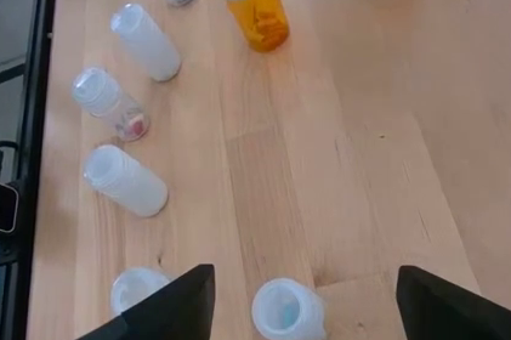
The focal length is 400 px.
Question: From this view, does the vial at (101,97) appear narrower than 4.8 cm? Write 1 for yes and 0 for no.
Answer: 1

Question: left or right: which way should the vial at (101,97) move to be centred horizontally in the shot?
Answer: Right

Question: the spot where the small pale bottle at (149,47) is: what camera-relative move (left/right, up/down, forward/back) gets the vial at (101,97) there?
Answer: 3 cm right, 5 cm up and 3 cm forward

